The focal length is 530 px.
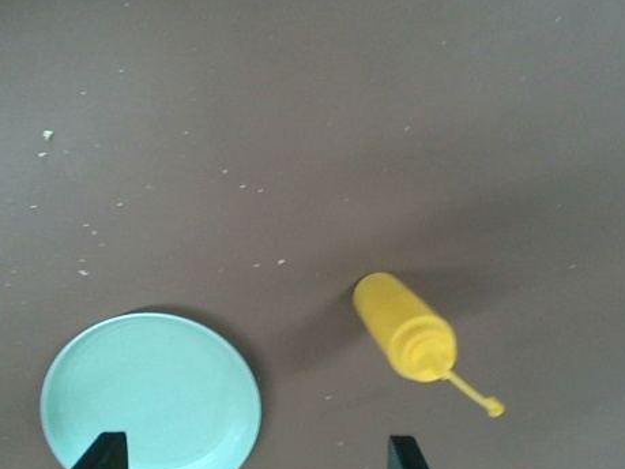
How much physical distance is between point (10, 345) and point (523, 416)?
51.4cm

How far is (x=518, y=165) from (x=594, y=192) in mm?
82

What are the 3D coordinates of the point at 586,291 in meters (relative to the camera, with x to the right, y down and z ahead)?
(0.270, 0.056, 0.524)

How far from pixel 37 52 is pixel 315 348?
1.159 ft

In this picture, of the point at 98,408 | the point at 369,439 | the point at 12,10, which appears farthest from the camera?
the point at 369,439

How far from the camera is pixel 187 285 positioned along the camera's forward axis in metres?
0.48

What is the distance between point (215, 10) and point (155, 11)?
0.05 meters

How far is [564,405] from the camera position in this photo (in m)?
0.55

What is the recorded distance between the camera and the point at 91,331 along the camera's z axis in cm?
45.4

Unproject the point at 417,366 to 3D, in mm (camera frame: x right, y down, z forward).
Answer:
(72, 90, 358)

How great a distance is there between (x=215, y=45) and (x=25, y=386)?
0.36 meters

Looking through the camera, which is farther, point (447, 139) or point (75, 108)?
point (447, 139)

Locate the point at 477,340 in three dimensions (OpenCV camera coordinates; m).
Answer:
(0.163, 0.105, 0.522)

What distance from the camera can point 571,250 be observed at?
1.684ft

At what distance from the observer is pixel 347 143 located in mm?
471

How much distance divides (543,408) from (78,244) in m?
0.49

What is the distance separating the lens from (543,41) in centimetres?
47.3

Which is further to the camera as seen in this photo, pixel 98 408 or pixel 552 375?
pixel 552 375

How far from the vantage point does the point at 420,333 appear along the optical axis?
14.32 inches

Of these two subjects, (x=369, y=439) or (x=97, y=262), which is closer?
(x=97, y=262)

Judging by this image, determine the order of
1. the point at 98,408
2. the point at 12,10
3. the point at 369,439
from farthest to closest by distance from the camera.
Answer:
the point at 369,439, the point at 98,408, the point at 12,10

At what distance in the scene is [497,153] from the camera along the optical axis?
0.49m

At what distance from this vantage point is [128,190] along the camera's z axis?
0.46m
